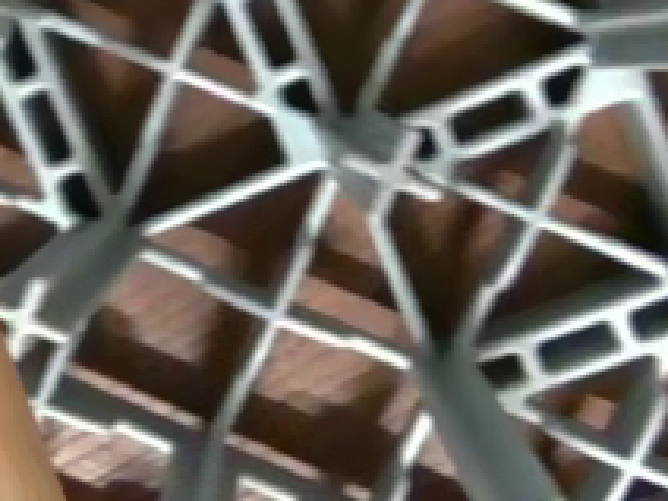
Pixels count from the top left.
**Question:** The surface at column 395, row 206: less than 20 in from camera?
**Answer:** Yep

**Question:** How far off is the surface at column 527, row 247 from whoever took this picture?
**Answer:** Approx. 215 mm

